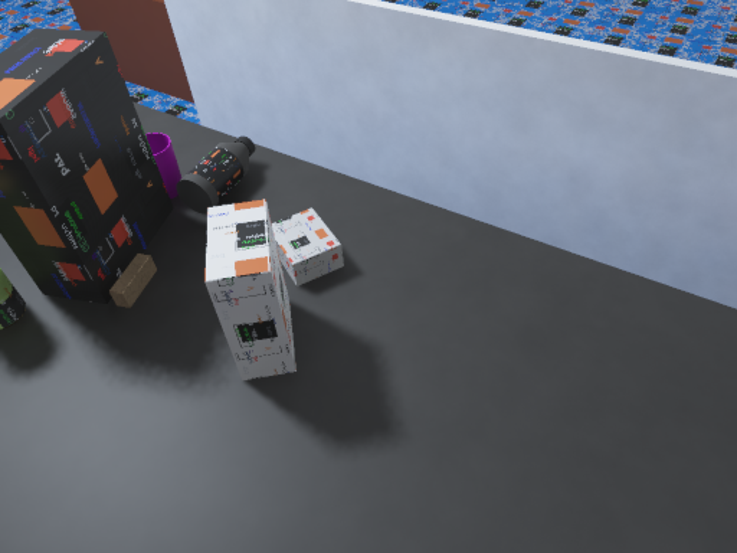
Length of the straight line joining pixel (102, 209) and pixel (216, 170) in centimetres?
16.7
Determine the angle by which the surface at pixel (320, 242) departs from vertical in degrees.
89
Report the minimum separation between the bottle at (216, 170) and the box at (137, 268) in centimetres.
11.1
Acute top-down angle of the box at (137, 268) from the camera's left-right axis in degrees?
75
